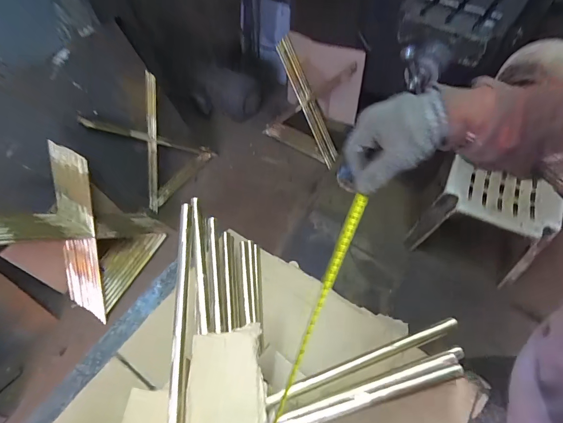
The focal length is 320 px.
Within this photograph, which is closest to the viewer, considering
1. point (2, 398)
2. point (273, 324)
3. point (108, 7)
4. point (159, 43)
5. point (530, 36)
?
point (273, 324)

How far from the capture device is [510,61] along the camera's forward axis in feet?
3.133

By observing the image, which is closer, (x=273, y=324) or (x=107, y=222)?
(x=273, y=324)

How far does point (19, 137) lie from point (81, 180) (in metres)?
0.274

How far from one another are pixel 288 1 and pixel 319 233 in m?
1.103

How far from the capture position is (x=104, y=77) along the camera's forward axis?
4.118ft

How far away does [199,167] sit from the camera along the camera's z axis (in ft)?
5.115

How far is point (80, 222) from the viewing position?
119.9 centimetres

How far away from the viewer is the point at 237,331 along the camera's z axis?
388 millimetres

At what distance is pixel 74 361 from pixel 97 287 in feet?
0.936

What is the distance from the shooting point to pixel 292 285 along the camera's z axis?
0.606 meters

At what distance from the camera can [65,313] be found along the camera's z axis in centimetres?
124.0

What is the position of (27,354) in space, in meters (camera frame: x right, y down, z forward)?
(-0.926, 0.522, 1.174)

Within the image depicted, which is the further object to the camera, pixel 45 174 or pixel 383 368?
pixel 45 174

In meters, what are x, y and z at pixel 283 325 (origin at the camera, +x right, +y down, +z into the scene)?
(0.005, 0.213, 0.604)

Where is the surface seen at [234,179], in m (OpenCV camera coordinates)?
(-0.228, -0.153, 1.552)

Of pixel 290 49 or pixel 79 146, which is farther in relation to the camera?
pixel 290 49

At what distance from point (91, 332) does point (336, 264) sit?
126.5 centimetres

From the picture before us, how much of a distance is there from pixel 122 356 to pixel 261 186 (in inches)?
42.98

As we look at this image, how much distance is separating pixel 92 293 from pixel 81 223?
26.8 centimetres

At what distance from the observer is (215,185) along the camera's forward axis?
1.609m

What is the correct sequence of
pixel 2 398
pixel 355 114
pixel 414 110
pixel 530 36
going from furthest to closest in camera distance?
pixel 355 114, pixel 2 398, pixel 530 36, pixel 414 110

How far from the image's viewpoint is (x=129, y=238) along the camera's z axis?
1.310 meters
